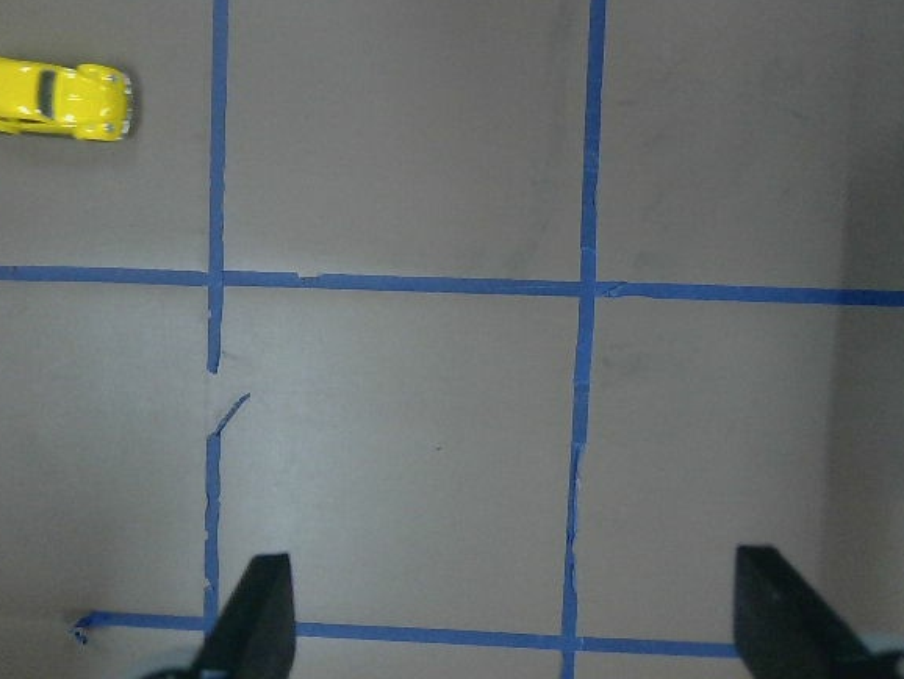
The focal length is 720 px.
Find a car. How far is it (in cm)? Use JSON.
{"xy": [8, 96], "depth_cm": 44.6}
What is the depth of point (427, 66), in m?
0.468
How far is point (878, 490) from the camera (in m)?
0.478
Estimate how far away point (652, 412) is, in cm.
47.9
